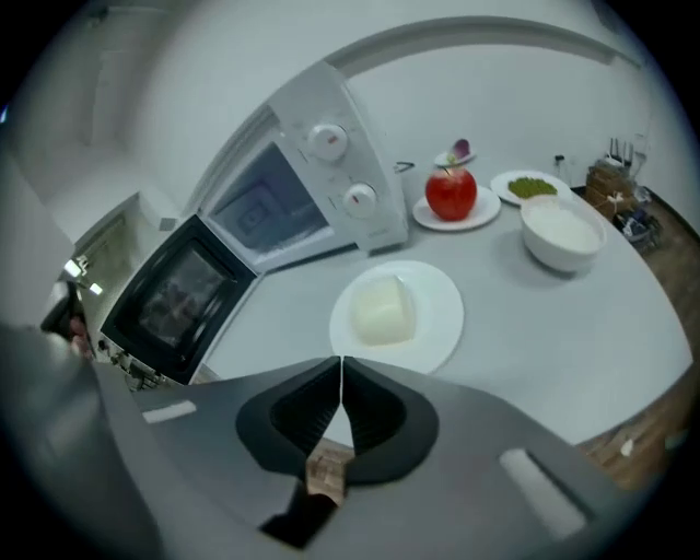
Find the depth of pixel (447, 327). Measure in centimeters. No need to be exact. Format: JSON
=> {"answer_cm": 14}
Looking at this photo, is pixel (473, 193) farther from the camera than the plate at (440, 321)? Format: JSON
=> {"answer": true}
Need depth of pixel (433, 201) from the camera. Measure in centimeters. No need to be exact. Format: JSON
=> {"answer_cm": 21}
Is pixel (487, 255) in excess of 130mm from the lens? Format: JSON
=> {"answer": true}
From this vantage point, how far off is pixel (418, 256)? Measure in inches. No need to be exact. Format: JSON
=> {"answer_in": 9}
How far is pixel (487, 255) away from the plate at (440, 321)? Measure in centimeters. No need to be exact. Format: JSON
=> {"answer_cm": 11}
